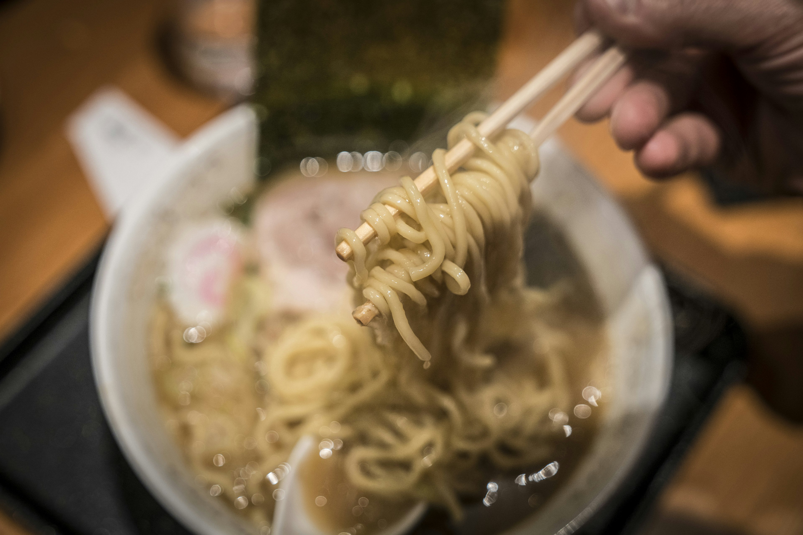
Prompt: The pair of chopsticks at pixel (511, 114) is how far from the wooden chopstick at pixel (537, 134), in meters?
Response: 0.013 metres

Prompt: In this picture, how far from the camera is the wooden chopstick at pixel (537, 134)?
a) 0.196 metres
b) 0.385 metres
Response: a

